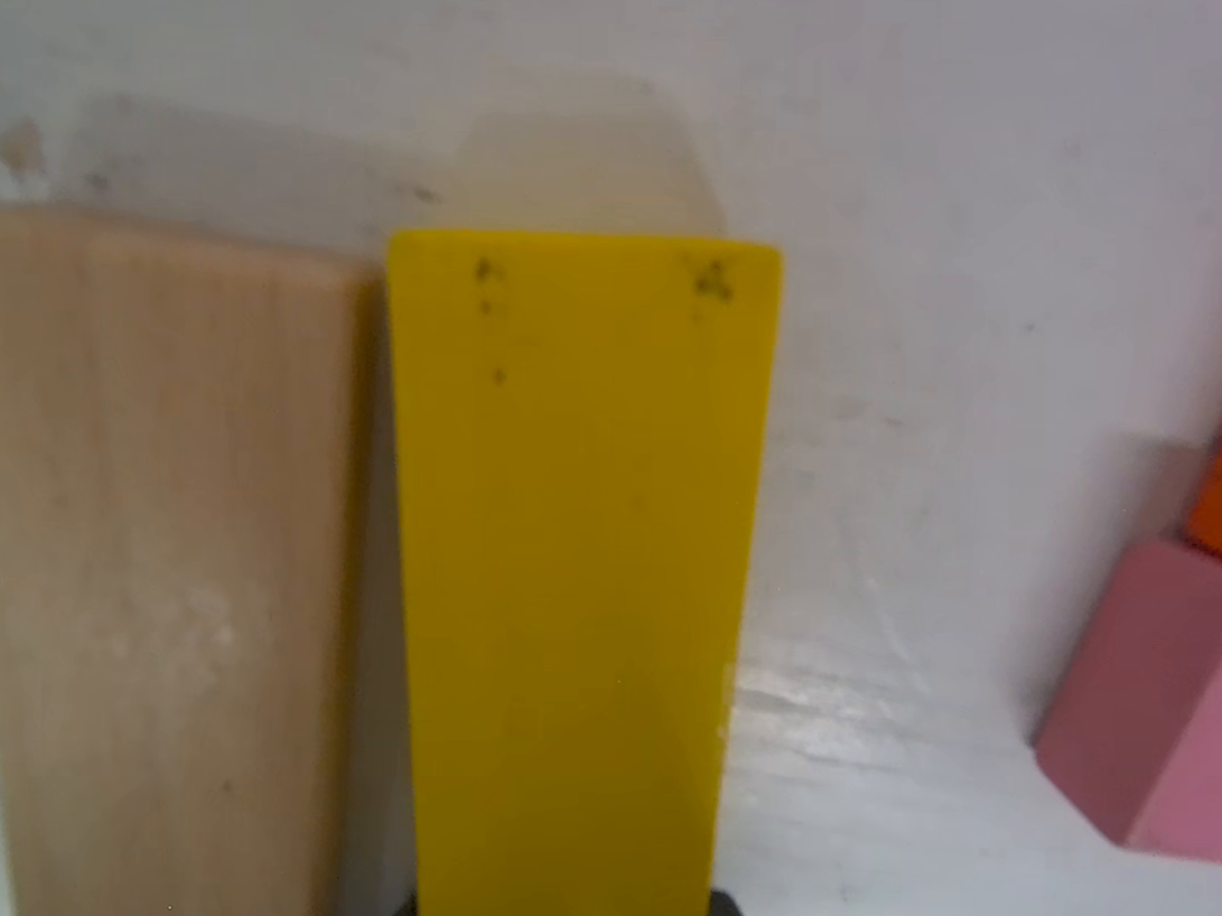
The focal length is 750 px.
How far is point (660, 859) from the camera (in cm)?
7.4
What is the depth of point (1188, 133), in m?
0.06
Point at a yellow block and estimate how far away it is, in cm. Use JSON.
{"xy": [590, 770], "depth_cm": 7.1}
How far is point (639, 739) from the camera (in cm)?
7.0
